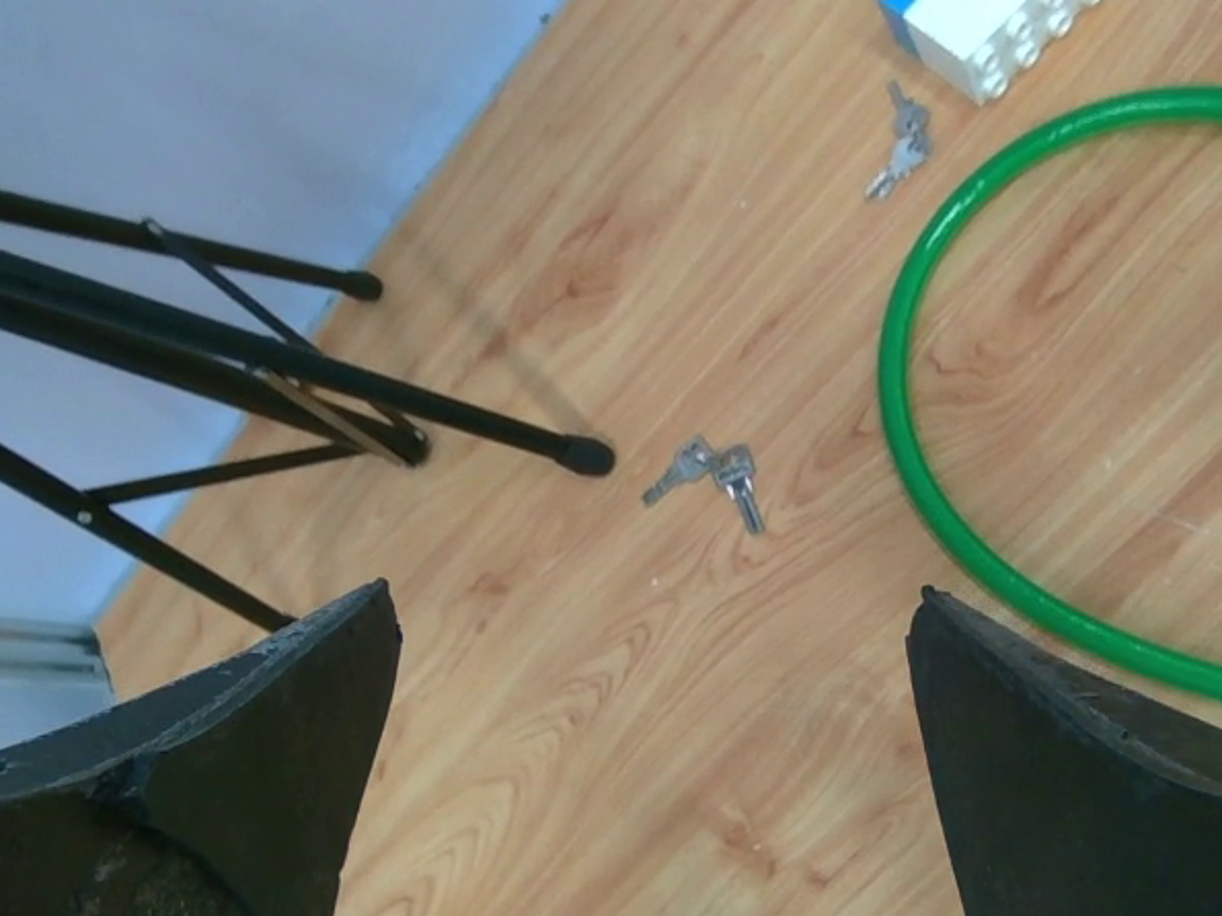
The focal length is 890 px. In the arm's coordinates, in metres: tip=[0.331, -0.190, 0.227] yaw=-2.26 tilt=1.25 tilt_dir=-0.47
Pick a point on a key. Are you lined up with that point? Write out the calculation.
Key: pixel (697, 456)
Where the gripper would land if lowered vertically: (971, 697)
Offset right in the picture ≈ -0.109 m
Offset up in the picture ≈ 0.110 m
Picture right, in the arm's axes = (cos(yaw), sin(yaw)) = (cos(-2.26), sin(-2.26)) = (-0.636, -0.772)
Picture up, in the arm's axes = (-sin(yaw), cos(yaw)) = (0.772, -0.636)
Move = offset right × picture right + offset up × picture up = -0.109 × (-0.636, -0.772) + 0.110 × (0.772, -0.636) = (0.154, 0.014) m
Goal = tip + move = (0.331, -0.190) + (0.154, 0.014) = (0.485, -0.176) m
Length of the move = √(0.154² + 0.014²) = 0.155 m
Lined up (within 0.02 m)? 0.155 ≥ 0.02, so no
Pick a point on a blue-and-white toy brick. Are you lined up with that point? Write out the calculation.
Blue-and-white toy brick: pixel (993, 42)
Where the gripper would land if lowered vertically: (971, 697)
Offset right in the picture ≈ 0.039 m
Offset up in the picture ≈ 0.245 m
Picture right, in the arm's axes = (cos(yaw), sin(yaw)) = (cos(-2.26), sin(-2.26)) = (-0.636, -0.772)
Picture up, in the arm's axes = (-sin(yaw), cos(yaw)) = (0.772, -0.636)
Move = offset right × picture right + offset up × picture up = 0.039 × (-0.636, -0.772) + 0.245 × (0.772, -0.636) = (0.164, -0.186) m
Goal = tip + move = (0.331, -0.190) + (0.164, -0.186) = (0.495, -0.376) m
Length of the move = √(0.164² + (-0.186)²) = 0.248 m
Lined up (within 0.02 m)? 0.248 ≥ 0.02, so no
